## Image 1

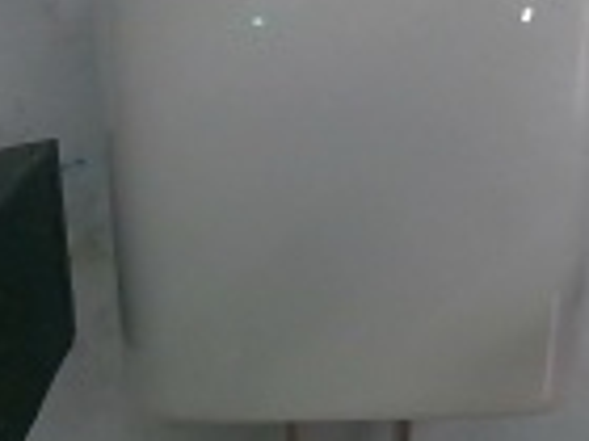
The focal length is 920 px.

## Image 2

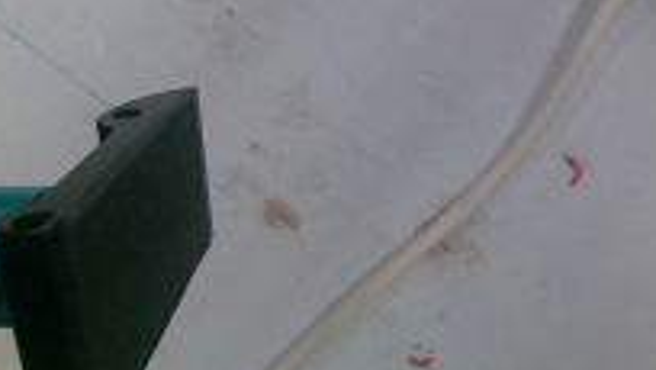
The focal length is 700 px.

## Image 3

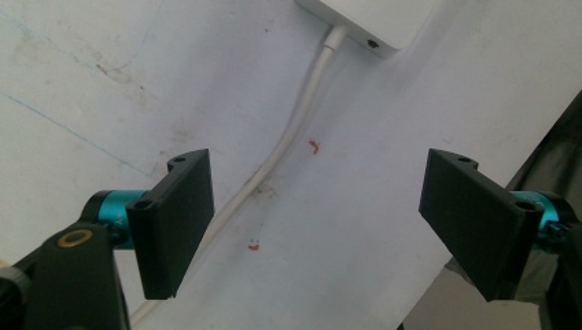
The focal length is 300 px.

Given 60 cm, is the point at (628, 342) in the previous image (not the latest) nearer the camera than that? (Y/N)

Y

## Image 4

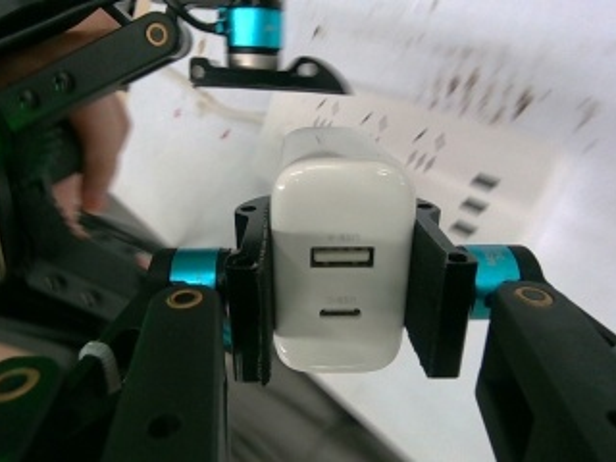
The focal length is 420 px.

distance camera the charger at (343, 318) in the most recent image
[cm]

Roughly 10.5 cm.

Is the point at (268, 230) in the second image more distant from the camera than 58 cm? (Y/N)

N

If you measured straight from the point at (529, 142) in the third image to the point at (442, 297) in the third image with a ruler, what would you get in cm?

It comes to 15.7 cm.

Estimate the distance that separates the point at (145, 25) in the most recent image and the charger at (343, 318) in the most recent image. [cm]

roughly 9.1 cm

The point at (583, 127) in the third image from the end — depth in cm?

It's roughly 24.3 cm from the lens.

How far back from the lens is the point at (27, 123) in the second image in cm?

29.6 cm or so.

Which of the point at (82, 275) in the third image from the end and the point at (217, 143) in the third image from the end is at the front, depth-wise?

Going with the point at (82, 275) in the third image from the end.

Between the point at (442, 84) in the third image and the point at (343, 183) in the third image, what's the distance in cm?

Looks like 10.5 cm.

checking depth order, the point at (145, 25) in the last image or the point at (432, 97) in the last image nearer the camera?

The point at (145, 25) in the last image sits closer.

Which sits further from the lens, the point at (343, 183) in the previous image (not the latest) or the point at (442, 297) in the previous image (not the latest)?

It's the point at (442, 297) in the previous image (not the latest).

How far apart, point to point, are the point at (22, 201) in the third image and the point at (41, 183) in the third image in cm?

That's roughly 2.4 cm.

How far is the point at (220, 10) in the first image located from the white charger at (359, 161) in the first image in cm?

The distance is about 1.8 cm.

